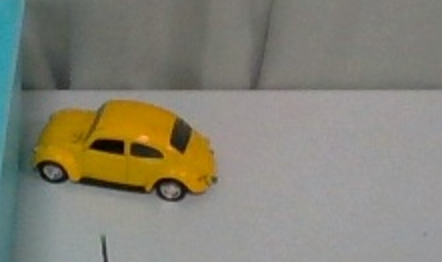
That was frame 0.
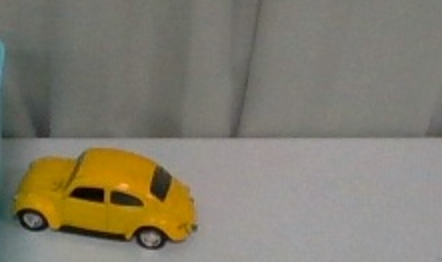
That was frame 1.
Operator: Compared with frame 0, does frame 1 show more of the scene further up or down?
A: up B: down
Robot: A
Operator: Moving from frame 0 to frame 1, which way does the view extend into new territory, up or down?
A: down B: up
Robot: B
